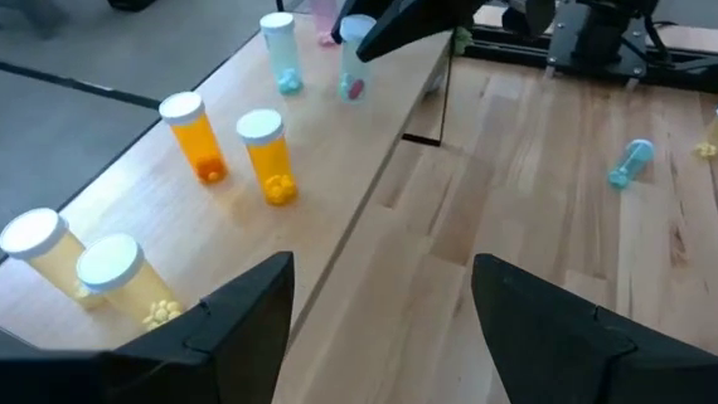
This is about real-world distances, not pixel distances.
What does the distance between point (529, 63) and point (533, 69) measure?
0.47 inches

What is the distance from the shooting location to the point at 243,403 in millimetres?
69

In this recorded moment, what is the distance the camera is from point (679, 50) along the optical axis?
56.1 centimetres

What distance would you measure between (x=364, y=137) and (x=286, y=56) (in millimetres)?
99

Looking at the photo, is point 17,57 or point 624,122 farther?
point 17,57

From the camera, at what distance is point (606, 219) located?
1.374ft

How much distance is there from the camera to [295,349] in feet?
1.164

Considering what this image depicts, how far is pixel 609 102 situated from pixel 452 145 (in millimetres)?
225

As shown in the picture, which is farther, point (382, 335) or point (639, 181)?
point (639, 181)

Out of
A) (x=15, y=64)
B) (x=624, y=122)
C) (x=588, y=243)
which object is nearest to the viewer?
(x=588, y=243)

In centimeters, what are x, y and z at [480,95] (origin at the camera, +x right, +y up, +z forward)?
(17.0, 15.0, 57.2)

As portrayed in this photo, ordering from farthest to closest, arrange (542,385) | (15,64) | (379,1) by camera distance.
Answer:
(15,64)
(379,1)
(542,385)

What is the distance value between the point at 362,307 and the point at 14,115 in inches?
100.27

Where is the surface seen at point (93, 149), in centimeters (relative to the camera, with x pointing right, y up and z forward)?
(-123.2, 24.6, 186.3)

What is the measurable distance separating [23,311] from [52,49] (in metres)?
3.052

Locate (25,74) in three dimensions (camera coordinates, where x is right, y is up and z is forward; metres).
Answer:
(-1.956, 0.747, 2.343)

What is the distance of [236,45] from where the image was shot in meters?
2.384

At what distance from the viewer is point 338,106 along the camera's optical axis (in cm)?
33.7

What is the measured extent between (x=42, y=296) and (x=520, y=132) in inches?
19.71

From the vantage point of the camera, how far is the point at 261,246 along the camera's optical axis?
0.250 meters

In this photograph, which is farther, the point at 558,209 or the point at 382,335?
the point at 558,209

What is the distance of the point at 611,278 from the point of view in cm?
37.7

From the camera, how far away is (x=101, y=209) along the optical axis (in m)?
0.278
